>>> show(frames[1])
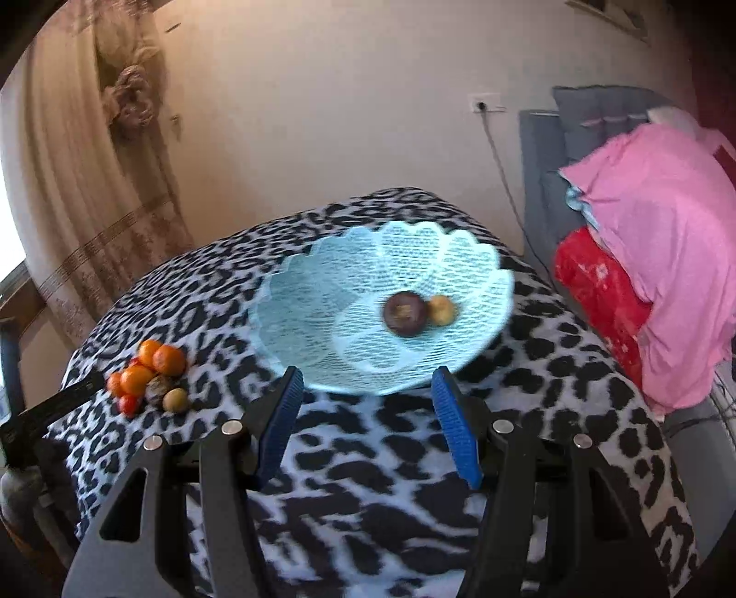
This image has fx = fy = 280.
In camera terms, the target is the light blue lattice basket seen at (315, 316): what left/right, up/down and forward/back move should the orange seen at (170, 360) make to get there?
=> Right by 16.7 centimetres / up by 5.0 centimetres / forward by 2.5 centimetres
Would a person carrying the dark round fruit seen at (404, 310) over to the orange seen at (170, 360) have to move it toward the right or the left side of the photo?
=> Left
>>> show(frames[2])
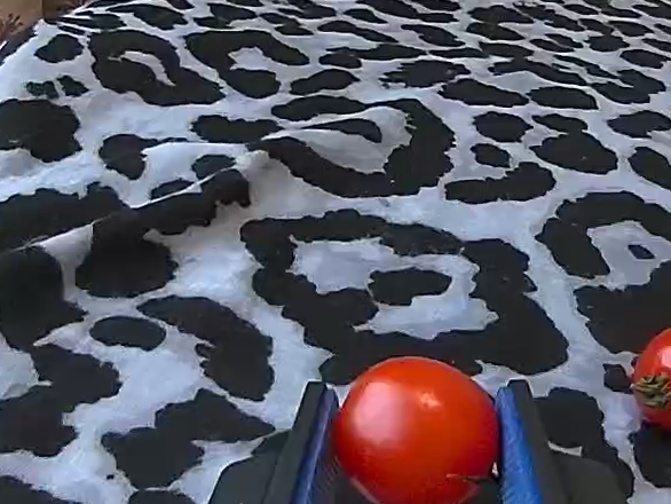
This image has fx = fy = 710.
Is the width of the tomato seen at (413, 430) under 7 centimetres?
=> Yes
